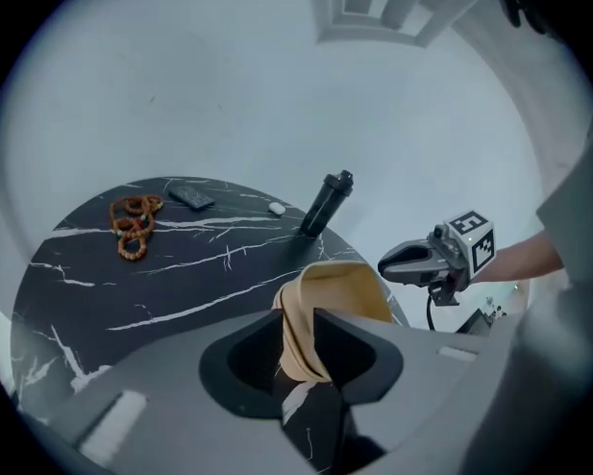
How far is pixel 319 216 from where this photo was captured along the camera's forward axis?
0.428 m

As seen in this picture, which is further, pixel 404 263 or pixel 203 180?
pixel 203 180

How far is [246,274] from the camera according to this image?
21.8 cm

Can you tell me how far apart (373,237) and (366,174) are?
1.137 feet

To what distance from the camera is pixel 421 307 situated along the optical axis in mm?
734

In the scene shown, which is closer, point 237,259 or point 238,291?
point 238,291

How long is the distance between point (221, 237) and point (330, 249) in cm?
31.0

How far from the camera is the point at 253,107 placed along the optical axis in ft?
1.509

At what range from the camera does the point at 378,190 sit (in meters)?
0.677

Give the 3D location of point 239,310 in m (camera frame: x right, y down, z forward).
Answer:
(-0.072, 0.092, 0.166)

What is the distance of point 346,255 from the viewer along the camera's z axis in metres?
0.469

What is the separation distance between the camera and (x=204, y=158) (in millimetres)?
414

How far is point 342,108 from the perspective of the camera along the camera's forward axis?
548mm

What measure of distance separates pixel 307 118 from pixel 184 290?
82.3cm

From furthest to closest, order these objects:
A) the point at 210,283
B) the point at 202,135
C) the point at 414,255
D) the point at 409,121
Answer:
1. the point at 409,121
2. the point at 202,135
3. the point at 414,255
4. the point at 210,283

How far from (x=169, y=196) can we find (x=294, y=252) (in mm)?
319

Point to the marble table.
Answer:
(105, 289)

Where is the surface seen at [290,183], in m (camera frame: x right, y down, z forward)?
(-0.031, -0.294, 0.757)
